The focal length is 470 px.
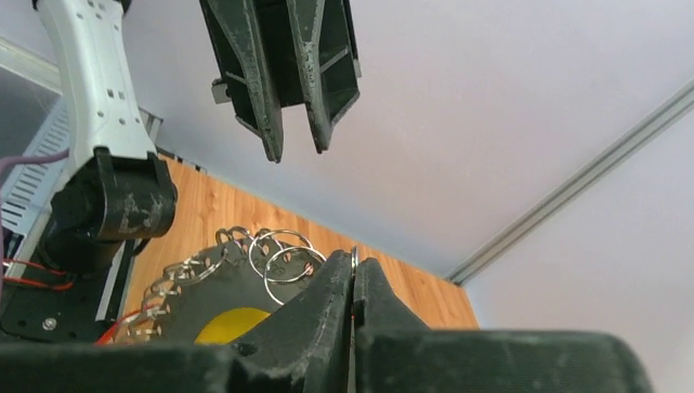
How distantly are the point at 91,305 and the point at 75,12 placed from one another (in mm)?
280

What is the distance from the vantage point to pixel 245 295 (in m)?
0.166

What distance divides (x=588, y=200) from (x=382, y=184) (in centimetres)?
42.2

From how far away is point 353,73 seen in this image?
24.2 centimetres

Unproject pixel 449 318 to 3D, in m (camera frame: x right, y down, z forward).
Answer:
(0.206, 0.244, 0.912)

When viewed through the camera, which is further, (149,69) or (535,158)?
(535,158)

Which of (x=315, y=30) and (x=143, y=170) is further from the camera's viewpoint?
(x=143, y=170)

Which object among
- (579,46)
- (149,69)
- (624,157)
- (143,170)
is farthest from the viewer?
(624,157)

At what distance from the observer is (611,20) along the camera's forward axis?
2.362 ft

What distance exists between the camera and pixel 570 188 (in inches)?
36.77

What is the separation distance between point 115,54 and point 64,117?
202 millimetres

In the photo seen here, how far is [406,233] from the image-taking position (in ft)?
3.185

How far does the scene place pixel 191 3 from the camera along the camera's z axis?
63.6cm

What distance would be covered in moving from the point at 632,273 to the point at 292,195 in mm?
624

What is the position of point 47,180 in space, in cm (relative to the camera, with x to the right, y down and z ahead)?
(-33.3, -1.8, 53.4)

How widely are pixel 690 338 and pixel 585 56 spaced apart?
0.479 meters

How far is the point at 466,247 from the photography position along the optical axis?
102.6cm

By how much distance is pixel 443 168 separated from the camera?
87.2 centimetres

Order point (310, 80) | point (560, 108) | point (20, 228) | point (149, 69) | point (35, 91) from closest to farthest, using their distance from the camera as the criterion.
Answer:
1. point (310, 80)
2. point (20, 228)
3. point (35, 91)
4. point (149, 69)
5. point (560, 108)

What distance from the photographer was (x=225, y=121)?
75.4cm

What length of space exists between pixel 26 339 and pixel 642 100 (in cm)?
97.4

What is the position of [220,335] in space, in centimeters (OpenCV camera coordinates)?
(-4.6, 5.1, 17.3)

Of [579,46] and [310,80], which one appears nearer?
[310,80]
